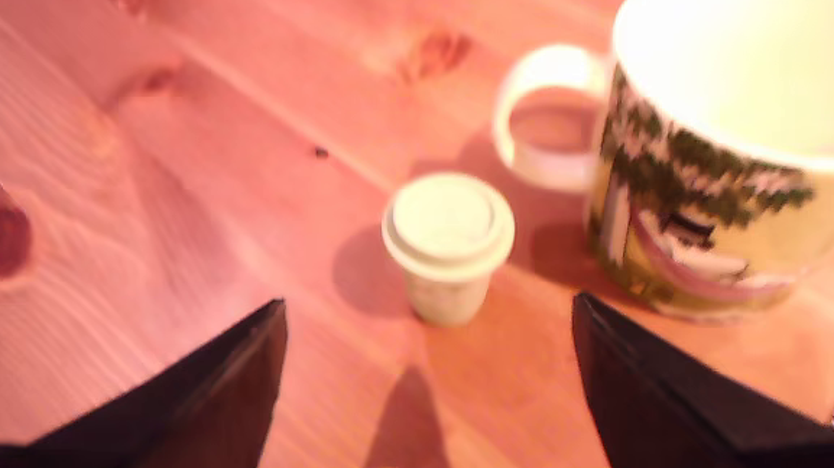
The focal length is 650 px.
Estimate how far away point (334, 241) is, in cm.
22.7
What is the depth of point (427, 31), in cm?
30.5
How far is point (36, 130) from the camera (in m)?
0.267
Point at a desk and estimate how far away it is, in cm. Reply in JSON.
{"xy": [223, 38], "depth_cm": 30.5}
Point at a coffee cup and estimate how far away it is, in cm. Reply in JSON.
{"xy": [685, 189], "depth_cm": 16.1}
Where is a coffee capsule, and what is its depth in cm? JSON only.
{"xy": [447, 244], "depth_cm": 17.5}
